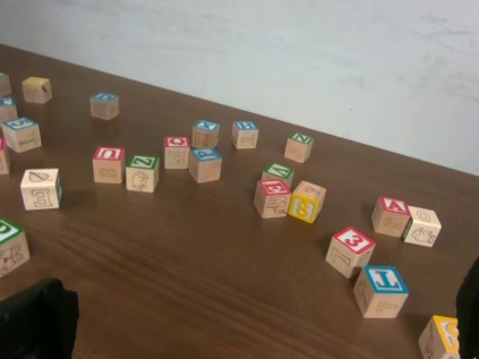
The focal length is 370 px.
Going straight to the blue-lettered cube at pixel (205, 161) from the yellow-faced cube at pixel (309, 195), does the wrist move toward the image's left or right side?
Answer:
left
If the blue-lettered cube at pixel (205, 161) and the yellow-faced cube at pixel (309, 195) were packed into a tray keeping their left-to-right order from the photo, which end would the blue-lettered cube at pixel (205, 161) go in, right or left?
Answer:
left
